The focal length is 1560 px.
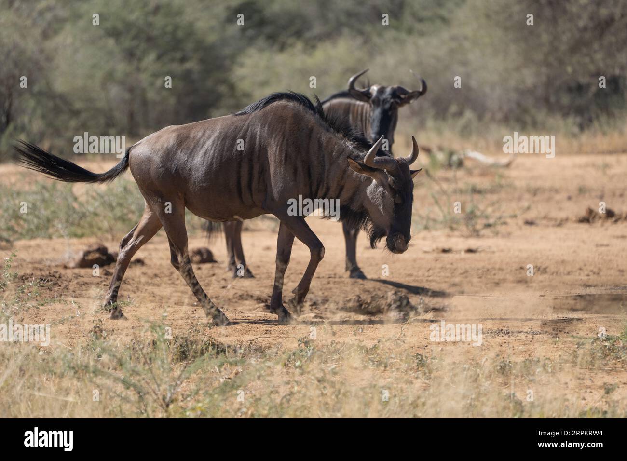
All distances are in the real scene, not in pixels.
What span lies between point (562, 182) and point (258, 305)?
13.7m

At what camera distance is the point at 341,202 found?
1247cm

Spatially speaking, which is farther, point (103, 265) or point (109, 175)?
point (103, 265)

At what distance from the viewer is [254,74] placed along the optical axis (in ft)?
162

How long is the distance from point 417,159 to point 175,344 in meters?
24.3

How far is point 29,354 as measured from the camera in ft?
32.6

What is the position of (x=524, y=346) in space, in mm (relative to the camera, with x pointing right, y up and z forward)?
(1454, -802, 10758)

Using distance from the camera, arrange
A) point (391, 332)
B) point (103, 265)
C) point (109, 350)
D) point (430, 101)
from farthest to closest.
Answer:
point (430, 101)
point (103, 265)
point (391, 332)
point (109, 350)

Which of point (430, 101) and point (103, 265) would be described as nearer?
point (103, 265)

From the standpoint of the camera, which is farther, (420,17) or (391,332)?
(420,17)

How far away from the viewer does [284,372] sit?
9695 millimetres

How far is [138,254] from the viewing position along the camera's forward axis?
18141mm

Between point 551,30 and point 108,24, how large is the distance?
12.6 meters

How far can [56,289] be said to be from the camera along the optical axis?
13961mm

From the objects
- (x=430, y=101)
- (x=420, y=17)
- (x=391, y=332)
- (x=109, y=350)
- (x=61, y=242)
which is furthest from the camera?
(x=420, y=17)

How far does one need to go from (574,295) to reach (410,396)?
19.9 ft

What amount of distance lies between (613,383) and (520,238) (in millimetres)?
11083

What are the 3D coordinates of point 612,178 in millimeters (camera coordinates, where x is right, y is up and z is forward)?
(5151, 894, 26922)

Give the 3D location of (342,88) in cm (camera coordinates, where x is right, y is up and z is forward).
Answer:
(83, 412, 4534)

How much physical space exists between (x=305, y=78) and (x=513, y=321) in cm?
3605

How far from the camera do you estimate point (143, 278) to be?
15.5 metres

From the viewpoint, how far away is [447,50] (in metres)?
45.0

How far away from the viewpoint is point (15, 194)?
21047mm
